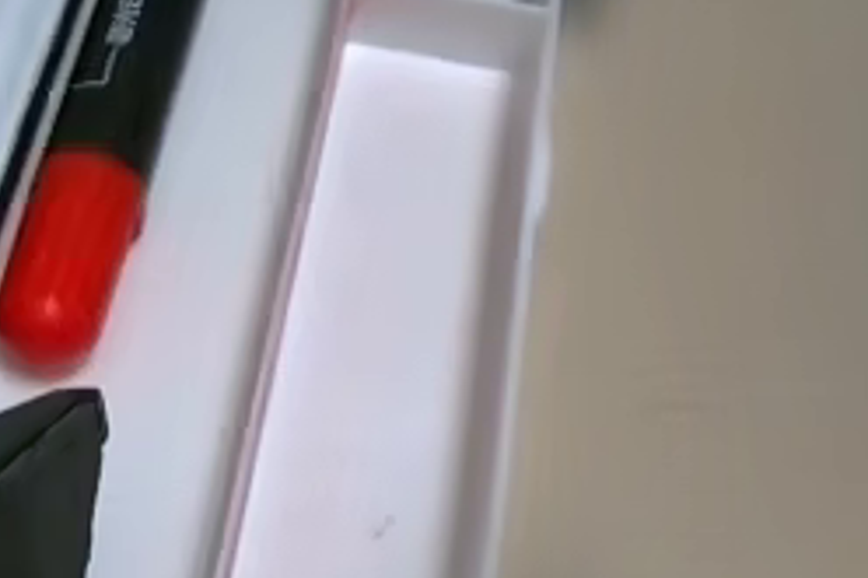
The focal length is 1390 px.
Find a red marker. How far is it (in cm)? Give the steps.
Position in the image: (85, 211)
Edges: (74, 64), (170, 97)
Size in pixels = √((170 - 74)² + (97 - 64)²) = 102 px
Real size ≈ 1.6 cm
Distance = focal length × real size / size in pixels = 1390 × 1.6 / 102 = 21.8 cm
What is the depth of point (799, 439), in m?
0.23
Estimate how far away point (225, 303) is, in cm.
22.2
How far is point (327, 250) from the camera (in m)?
0.23
